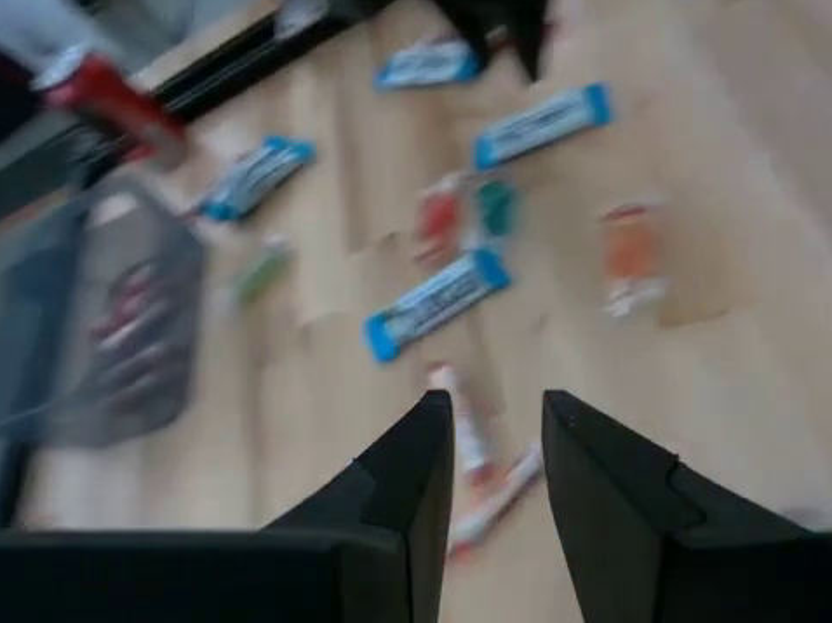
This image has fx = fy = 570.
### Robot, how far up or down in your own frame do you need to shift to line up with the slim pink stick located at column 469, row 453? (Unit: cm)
11.1 centimetres down.

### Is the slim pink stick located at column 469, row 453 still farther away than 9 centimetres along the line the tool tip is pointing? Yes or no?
Yes.

